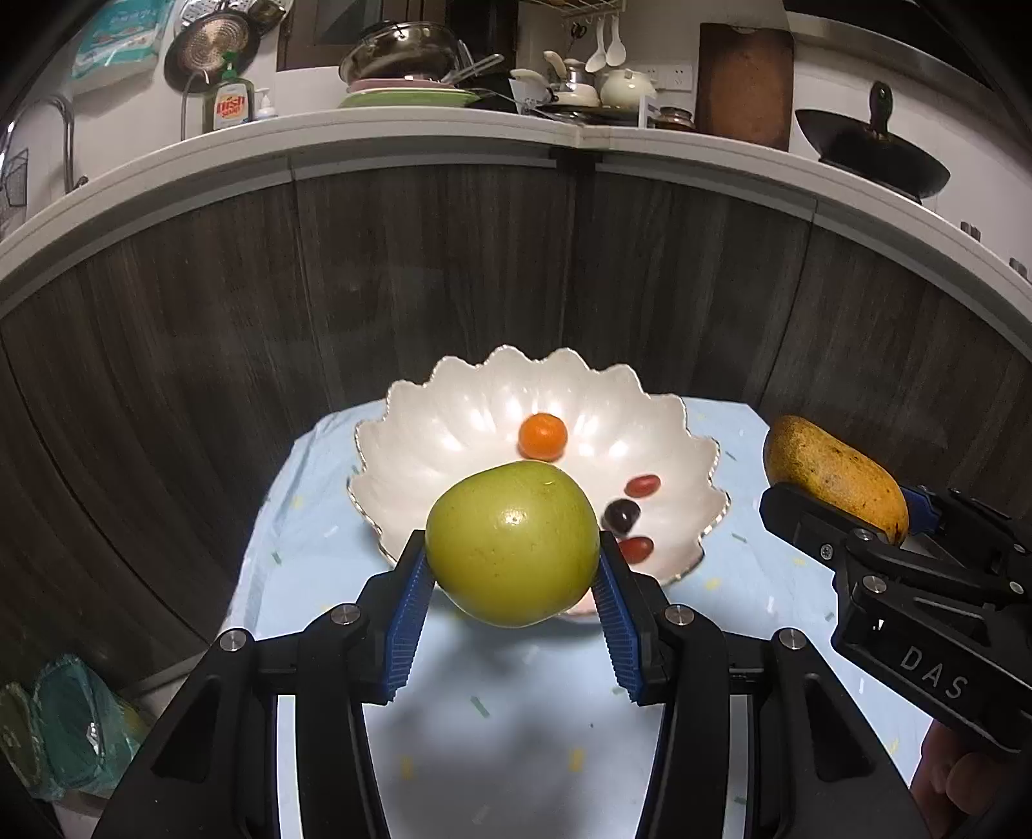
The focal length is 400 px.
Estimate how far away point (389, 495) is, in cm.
28.1
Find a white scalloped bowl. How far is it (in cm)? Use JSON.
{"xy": [446, 429], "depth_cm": 36.2}
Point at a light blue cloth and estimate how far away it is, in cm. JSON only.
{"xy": [510, 732], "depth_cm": 18.5}
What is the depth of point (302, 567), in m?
0.257
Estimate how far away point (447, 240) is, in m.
0.474
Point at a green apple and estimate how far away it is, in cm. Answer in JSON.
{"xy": [514, 534], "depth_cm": 8.9}
